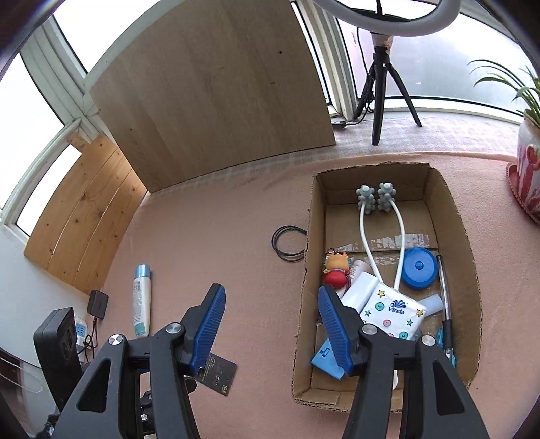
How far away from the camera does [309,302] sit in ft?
0.62

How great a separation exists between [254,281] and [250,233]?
0.265 feet

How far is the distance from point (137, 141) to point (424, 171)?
621 mm

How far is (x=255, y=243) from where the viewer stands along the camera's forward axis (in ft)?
1.03

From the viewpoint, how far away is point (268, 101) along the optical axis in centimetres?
33.2

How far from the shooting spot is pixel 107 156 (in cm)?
47.6

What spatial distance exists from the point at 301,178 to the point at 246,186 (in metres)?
0.11

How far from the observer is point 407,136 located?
0.32 metres

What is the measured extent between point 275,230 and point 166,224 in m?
0.28

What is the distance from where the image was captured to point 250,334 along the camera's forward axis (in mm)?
239

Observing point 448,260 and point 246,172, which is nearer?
point 448,260

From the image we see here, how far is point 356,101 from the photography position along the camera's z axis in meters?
0.38

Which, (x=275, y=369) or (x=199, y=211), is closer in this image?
(x=275, y=369)

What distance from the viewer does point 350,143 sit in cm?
36.3

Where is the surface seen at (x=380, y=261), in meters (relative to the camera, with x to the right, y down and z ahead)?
(0.131, 0.032, 0.223)

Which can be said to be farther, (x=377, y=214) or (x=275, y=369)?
(x=377, y=214)

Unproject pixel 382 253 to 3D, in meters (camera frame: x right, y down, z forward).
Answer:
(0.136, 0.023, 0.227)
